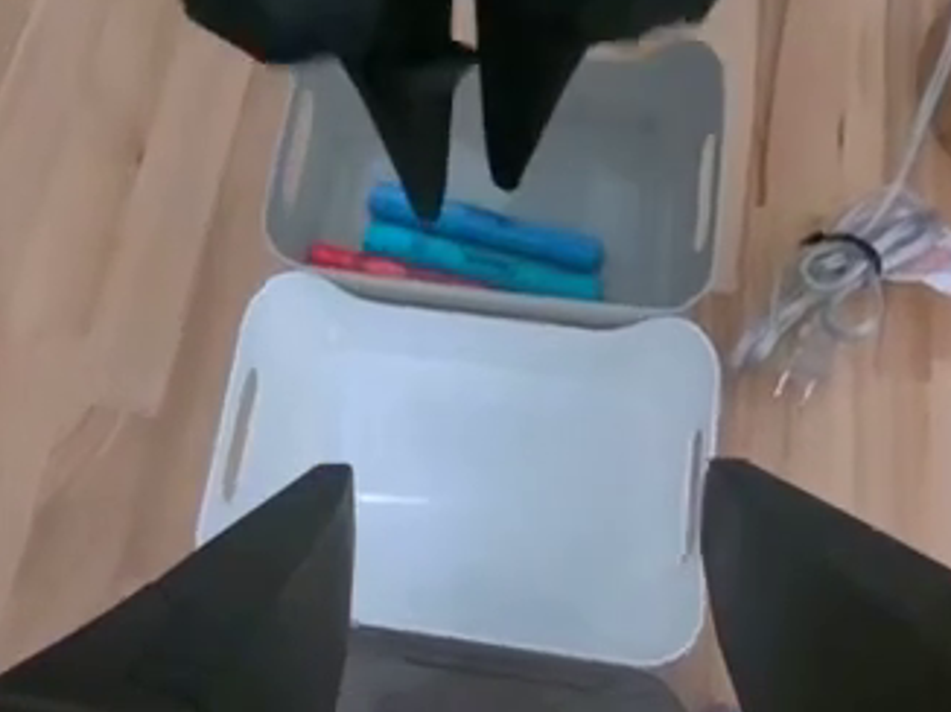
Moving forward 5 inches along where it's aimed, does the hand stay short of the white tray @ [520, 430]? Reply YES or NO.

YES

